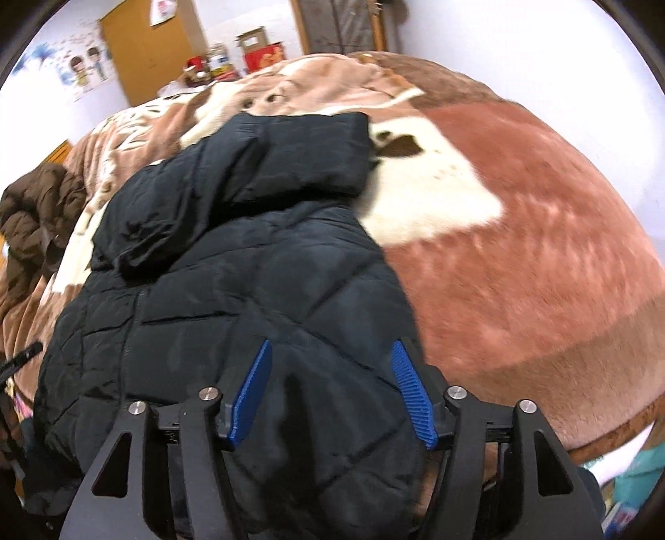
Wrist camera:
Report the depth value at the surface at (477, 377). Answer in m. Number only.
0.148
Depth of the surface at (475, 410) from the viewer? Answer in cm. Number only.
6.4
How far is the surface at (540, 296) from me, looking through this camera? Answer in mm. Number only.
160
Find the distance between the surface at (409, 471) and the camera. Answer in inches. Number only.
4.0
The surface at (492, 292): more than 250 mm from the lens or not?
No.
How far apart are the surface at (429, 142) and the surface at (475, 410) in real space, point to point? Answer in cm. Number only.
34.8
